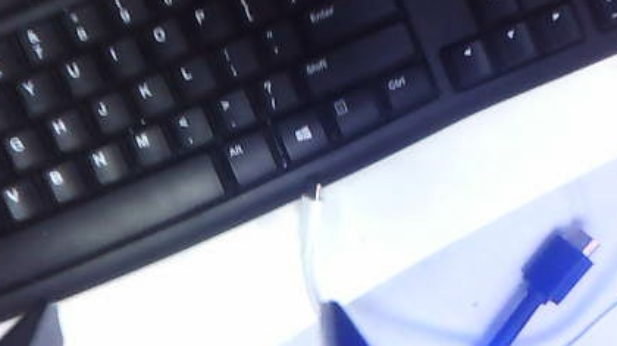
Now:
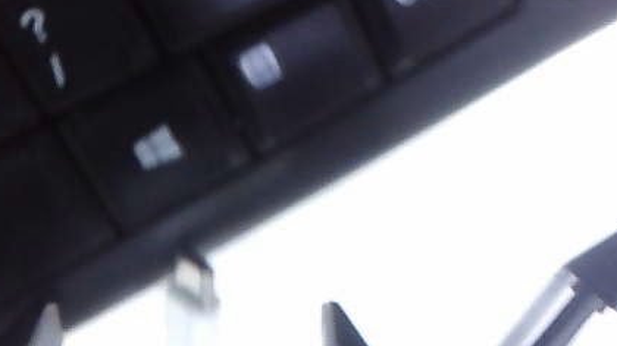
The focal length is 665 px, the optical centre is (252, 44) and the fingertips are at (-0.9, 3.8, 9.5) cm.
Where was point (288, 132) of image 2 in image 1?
[350, 135]
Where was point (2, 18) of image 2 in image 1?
[259, 84]
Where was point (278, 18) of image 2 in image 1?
[347, 90]
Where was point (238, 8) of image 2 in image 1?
[334, 85]
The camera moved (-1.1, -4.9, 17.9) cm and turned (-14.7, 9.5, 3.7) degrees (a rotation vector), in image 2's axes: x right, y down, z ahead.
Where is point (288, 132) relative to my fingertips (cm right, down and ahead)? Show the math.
In image 1: (350, 135)
Lens distortion: small
Corrected for the turn = (350, 135) rotated by (14.7, -9.5, -3.7) degrees = (239, -40)
Disparity in y = -40 - 132 = -172 px
Pixels from centre = -40 - 44 = -84 px
Depth = (focal length · move down - pixels from centre · move ahead) / disparity = (665 · (-4.9) - (-84) · 17.9) / (-172) = (-3258.5 - (-1503.6)) / (-172) = -1754.9 / (-172) = 10.2 cm
Right of the camera = (x - centre x) · depth / focal length = (288 - 252) · 10.2 / 665 = 0.6 cm
Down from the camera = (y - centre y) · depth / focal length = (132 - 44) · 10.2 / 665 = 1.3 cm
From the fingertips = (right, down, depth) - fingertips = (0.6, 1.3, 10.2) - (-0.9, 3.8, 9.5) = (1.5, -2.5, 0.7) cm
Between the fingers? no
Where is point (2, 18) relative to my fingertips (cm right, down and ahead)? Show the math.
In image 1: (259, 84)
Lens distortion: small
Corrected for the turn = (259, 84) rotated by (14.7, -9.5, -3.7) degrees = (143, -86)
Disparity in x = 143 - 2 = 141 px
Pixels from centre = 143 - 252 = -109 px
Depth = (focal length · move right - pixels from centre · move ahead) / disparity = (665 · (-1.1) - (-109) · 17.9) / 141 = (-731.5 - (-1951.1)) / 141 = 1219.6 / 141 = 8.6 cm
Right of the camera = (x - centre x) · depth / focal length = (2 - 252) · 8.6 / 665 = -3.2 cm
Down from the camera = (y - centre y) · depth / focal length = (18 - 44) · 8.6 / 665 = -0.3 cm
From the fingertips = (right, down, depth) - fingertips = (-3.2, -0.3, 8.6) - (-0.9, 3.8, 9.5) = (-2.3, -4.1, -0.9) cm
Between the fingers? no
